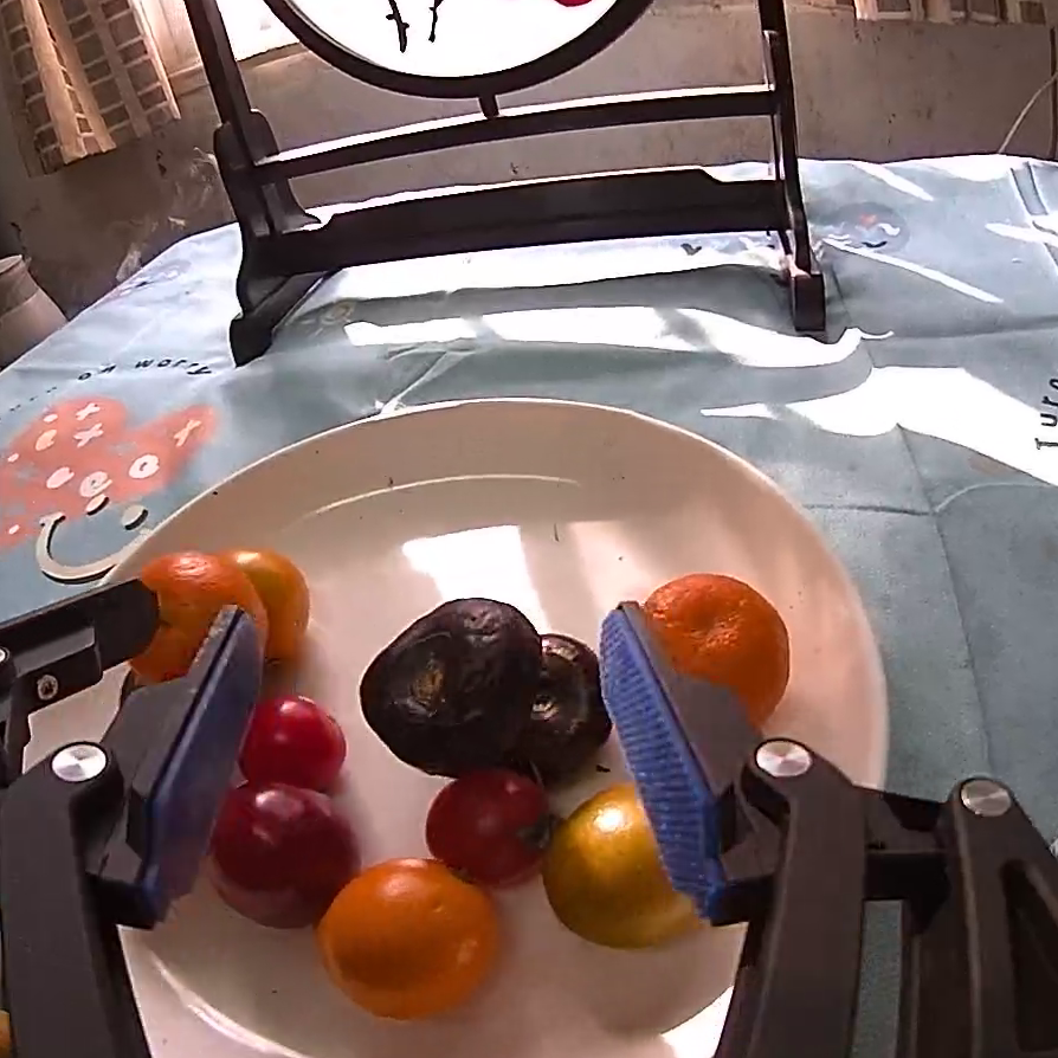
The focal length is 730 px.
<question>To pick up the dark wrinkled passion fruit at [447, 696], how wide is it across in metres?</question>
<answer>0.038 metres.</answer>
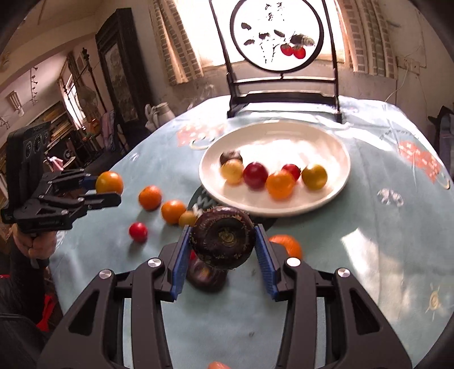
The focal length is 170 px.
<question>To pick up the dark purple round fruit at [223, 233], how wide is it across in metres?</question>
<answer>0.041 metres.</answer>
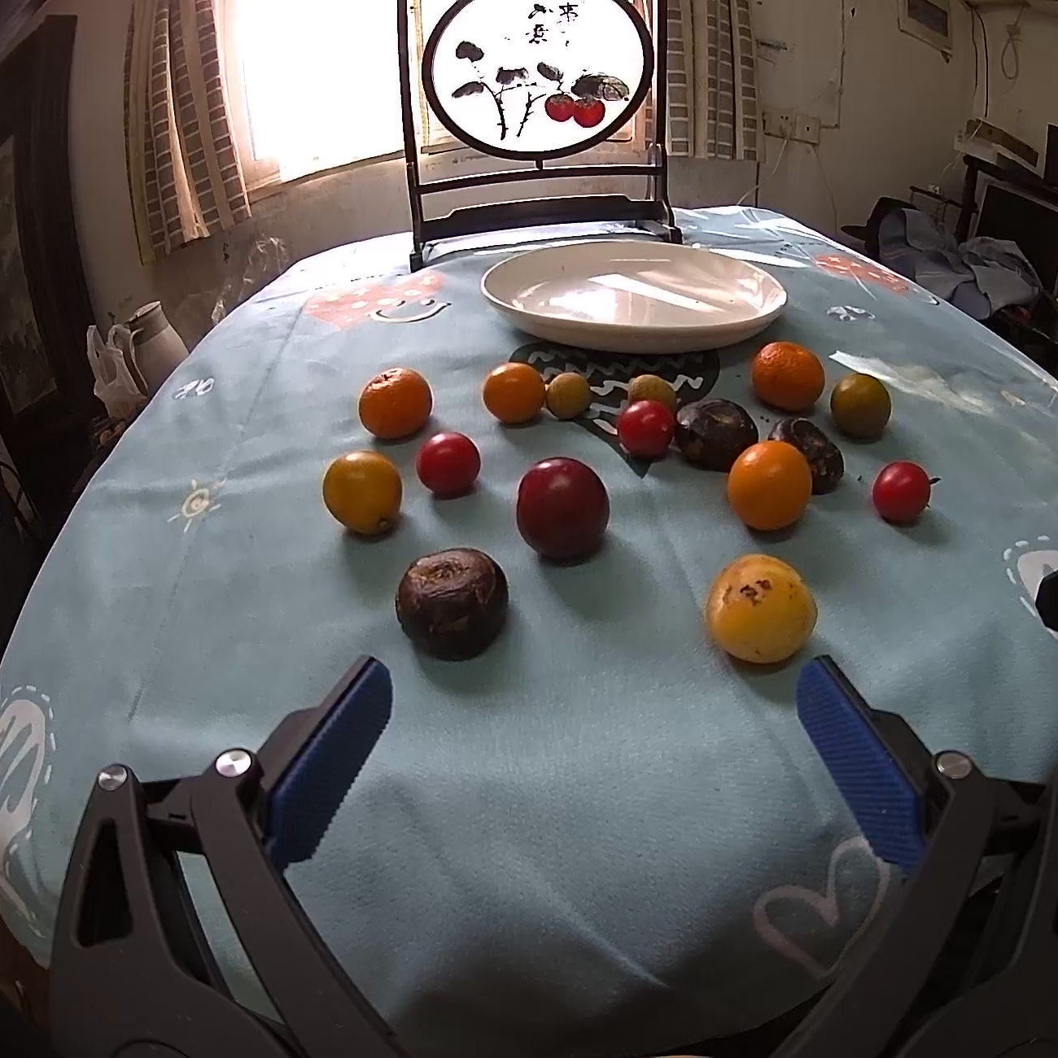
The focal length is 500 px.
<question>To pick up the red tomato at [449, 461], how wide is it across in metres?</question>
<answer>0.030 metres.</answer>
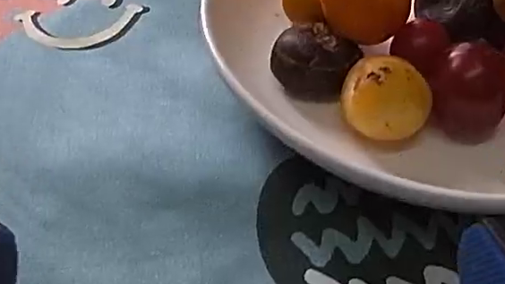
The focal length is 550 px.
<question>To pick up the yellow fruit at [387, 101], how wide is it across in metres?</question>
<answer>0.038 metres.</answer>
